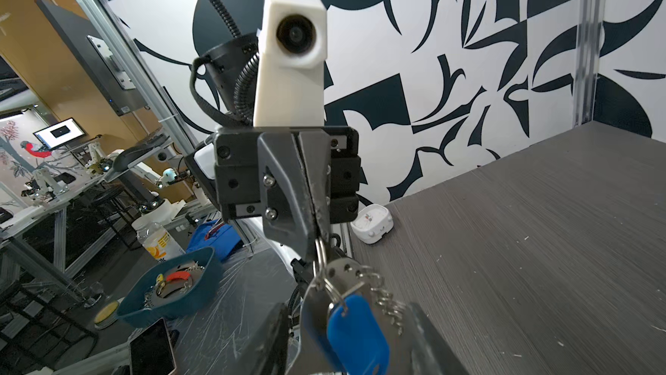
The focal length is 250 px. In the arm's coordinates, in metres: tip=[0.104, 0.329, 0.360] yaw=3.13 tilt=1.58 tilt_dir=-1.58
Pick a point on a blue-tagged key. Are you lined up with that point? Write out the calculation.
Blue-tagged key: at (356, 336)
Going straight down, the gripper lands: below the image
Gap right in the image ≈ 0.004 m
Gap up in the image ≈ -0.007 m (measured in the arm's xy plane; from this camera angle, the point appears above the landing spot)
Image right, in the arm's axes = (cos(yaw), sin(yaw)) = (cos(3.13), sin(3.13)) = (-1.000, 0.012)
Image up, in the arm's axes = (-sin(yaw), cos(yaw)) = (-0.012, -1.000)
Move = gap right · image right + gap up · image up = 0.004 · (-1.000, 0.012) + (-0.007) · (-0.012, -1.000) = (-0.004, 0.007) m
Target = tip + move = (0.104, 0.329) + (-0.004, 0.007) = (0.100, 0.336) m
Length of the move = √((-0.004)² + 0.007²) = 0.008 m
Lined up (within 0.02 m)? 0.008 < 0.02, so yes
